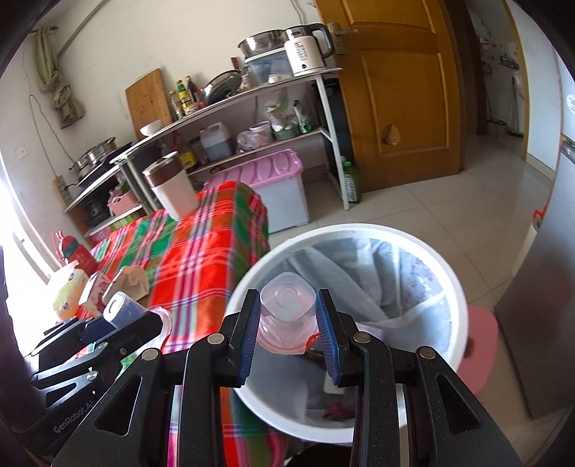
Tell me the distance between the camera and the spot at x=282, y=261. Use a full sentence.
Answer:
The range from the camera to the spot at x=282, y=261 is 27.7 cm.
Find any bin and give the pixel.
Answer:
x=449, y=287
